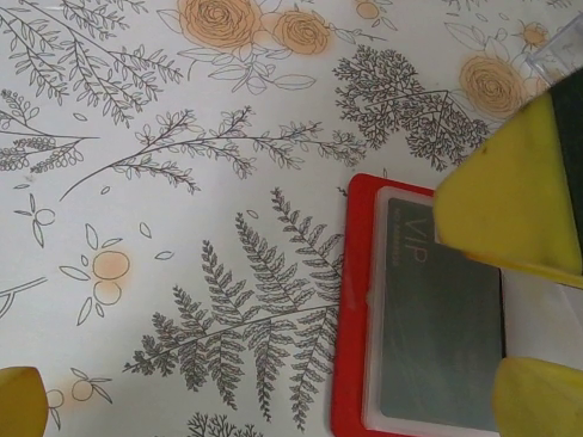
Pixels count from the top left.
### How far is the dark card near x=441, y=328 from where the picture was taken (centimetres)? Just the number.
18.5

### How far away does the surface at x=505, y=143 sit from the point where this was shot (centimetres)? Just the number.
9.9

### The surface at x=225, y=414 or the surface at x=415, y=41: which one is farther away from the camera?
surface at x=415, y=41

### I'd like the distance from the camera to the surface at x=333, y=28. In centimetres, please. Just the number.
23.6

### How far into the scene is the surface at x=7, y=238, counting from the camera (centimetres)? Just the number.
15.9

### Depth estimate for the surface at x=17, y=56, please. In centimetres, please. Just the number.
18.3

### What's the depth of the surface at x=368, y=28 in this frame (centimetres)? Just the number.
24.3

